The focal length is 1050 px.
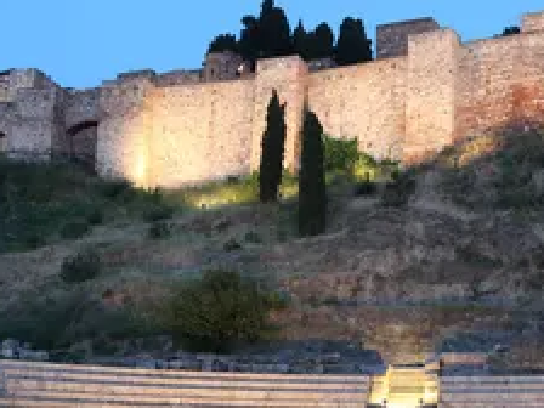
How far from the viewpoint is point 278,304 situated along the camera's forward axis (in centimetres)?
2564

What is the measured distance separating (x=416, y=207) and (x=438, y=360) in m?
14.3

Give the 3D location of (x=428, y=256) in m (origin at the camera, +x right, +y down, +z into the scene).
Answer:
(4.45, 1.48, 29.63)

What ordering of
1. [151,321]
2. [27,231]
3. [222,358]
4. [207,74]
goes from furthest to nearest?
[207,74]
[27,231]
[151,321]
[222,358]

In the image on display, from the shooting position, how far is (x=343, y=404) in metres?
19.0

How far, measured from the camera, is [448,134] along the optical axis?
134 feet

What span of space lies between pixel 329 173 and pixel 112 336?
56.9ft

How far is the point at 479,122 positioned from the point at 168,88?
48.4 feet

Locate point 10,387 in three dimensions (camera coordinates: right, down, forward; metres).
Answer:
(-4.13, 2.96, 17.55)

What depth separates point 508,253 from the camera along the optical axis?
29277 mm

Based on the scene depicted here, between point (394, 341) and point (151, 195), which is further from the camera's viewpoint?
point (151, 195)

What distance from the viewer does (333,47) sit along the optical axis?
54.1 meters

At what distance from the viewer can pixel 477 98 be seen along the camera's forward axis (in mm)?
41049

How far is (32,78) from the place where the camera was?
5313 centimetres

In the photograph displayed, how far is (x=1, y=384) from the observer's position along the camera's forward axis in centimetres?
1755

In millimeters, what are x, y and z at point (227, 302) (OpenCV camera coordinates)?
(-1003, 2260, 24379)

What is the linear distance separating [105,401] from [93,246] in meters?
19.5

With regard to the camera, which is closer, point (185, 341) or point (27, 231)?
point (185, 341)

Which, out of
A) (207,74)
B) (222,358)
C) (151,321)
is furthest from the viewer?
(207,74)

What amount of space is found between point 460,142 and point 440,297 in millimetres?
13780

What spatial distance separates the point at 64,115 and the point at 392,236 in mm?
25452

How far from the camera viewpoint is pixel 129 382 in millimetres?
18722

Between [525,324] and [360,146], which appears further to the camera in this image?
[360,146]
